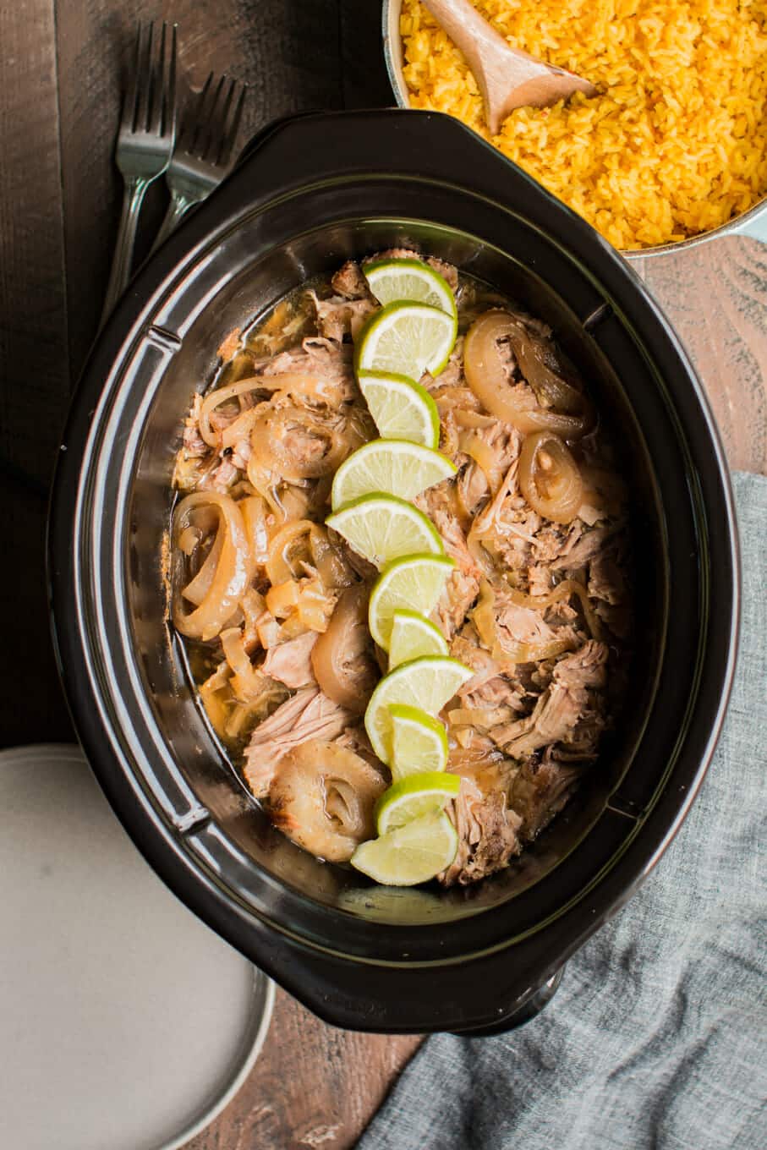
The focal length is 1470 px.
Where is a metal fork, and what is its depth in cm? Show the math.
Position in the image: (143, 140)
Edges: (104, 318), (163, 23)
Size in pixels = √((163 - 104)² + (318 - 23)²) = 301 px
Actual size ≈ 13.6 cm
Distance = focal length × actual size / size in pixels = 1470 × 13.6 / 301 = 66.4 cm
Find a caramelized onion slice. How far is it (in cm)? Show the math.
Position in the image: (215, 567)
Edges: (206, 639), (220, 492)
Size in pixels = √((220 - 206)² + (639 - 492)²) = 148 px
Actual size ≈ 5.9 cm
Distance = focal length × actual size / size in pixels = 1470 × 5.9 / 148 = 58.6 cm
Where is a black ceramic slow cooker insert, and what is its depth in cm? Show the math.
Position in the image: (139, 657)
Edges: (353, 118), (415, 1029)
Size in pixels = √((415 - 353)² + (1029 - 118)²) = 913 px
Actual size ≈ 34.3 cm
Distance = focal length × actual size / size in pixels = 1470 × 34.3 / 913 = 55.2 cm
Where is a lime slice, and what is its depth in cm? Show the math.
Position in the image: (389, 470)
Edges: (334, 481), (450, 462)
Size in pixels = √((450 - 334)² + (481 - 462)²) = 118 px
Actual size ≈ 4.6 cm
Distance = focal length × actual size / size in pixels = 1470 × 4.6 / 118 = 57.3 cm
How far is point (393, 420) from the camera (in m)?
0.582
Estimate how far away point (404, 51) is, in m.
0.649
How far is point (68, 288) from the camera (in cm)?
67.7
